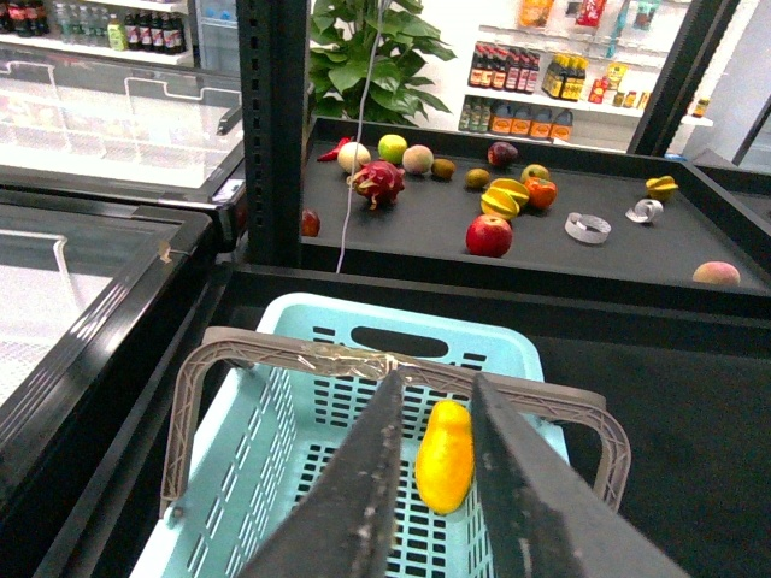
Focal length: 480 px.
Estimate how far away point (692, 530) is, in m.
0.576
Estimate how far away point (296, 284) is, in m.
0.774
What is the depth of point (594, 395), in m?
0.304
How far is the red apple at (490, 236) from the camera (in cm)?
99.1
